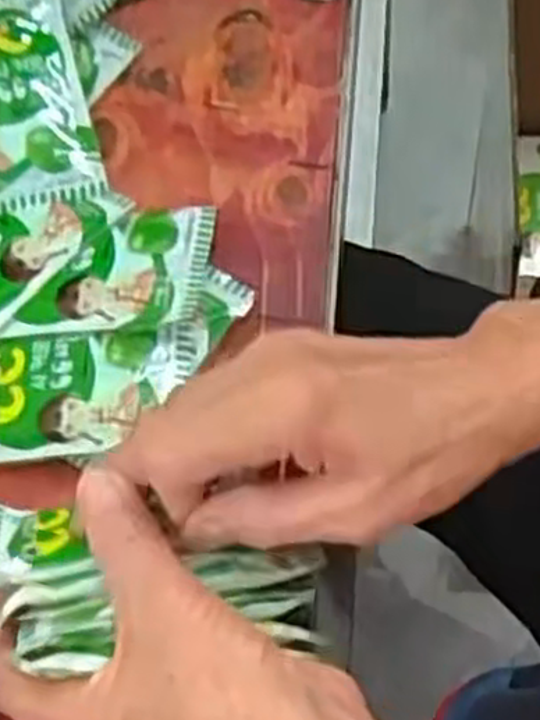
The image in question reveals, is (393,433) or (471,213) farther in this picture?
(471,213)

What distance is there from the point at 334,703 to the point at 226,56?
327 mm

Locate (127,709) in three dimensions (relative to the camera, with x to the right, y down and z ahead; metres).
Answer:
(-0.043, 0.104, 0.307)

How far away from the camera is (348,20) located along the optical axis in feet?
1.740

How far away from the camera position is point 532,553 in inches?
17.43

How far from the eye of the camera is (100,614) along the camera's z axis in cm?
34.6

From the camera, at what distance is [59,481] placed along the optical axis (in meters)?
0.440

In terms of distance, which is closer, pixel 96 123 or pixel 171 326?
pixel 171 326

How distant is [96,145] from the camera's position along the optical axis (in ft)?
1.641

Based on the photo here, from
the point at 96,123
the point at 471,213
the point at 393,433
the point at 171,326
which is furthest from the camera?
the point at 471,213

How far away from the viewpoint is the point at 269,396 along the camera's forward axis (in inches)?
12.75

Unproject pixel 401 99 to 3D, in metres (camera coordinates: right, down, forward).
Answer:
(0.160, -0.308, 1.295)

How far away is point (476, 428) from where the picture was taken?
0.328 m

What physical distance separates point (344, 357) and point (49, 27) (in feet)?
0.856

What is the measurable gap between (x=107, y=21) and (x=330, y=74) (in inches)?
4.27

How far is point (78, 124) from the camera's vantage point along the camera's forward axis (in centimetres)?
50.0

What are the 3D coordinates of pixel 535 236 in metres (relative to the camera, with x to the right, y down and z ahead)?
(0.243, -0.113, 0.961)

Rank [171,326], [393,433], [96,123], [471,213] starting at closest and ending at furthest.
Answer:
[393,433] → [171,326] → [96,123] → [471,213]

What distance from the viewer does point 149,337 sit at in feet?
1.462

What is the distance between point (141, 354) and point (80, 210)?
7.8cm

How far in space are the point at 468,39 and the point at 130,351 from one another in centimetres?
100.8

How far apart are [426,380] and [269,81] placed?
226mm
